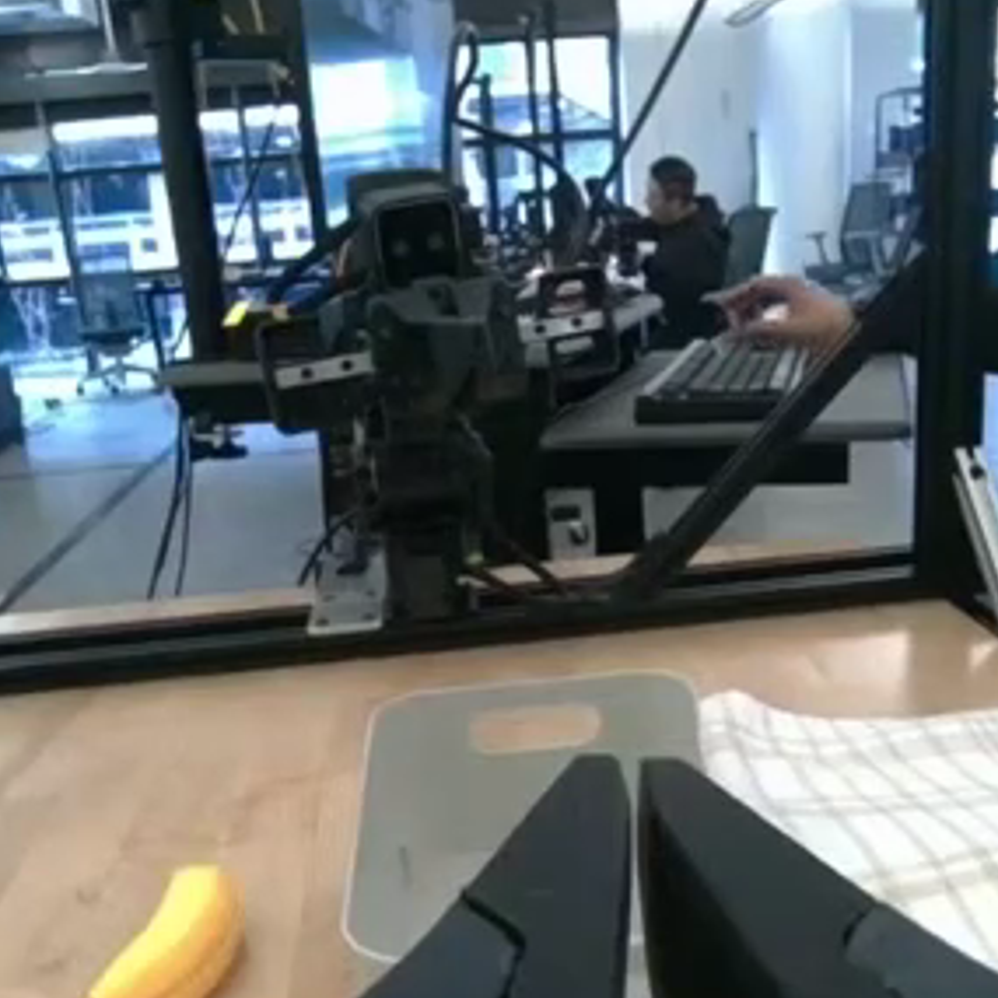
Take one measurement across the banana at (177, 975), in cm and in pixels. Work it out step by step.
Physical span: about 3.4 cm
Endpoints: (133, 943), (206, 997)
Span in the image = sqrt((206 - 133)^2 + (997 - 943)^2) = 91 px
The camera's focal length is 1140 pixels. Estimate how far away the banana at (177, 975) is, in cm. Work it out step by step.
Distance from the camera = focal length * physical span / span in the image = 1140 * 3.4 / 91 = 42.6 cm
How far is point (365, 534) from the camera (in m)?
0.841
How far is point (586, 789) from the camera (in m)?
0.097
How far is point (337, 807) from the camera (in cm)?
56.7
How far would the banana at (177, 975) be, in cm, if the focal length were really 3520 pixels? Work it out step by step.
Distance from the camera = focal length * physical span / span in the image = 3520 * 3.4 / 91 = 131.5 cm
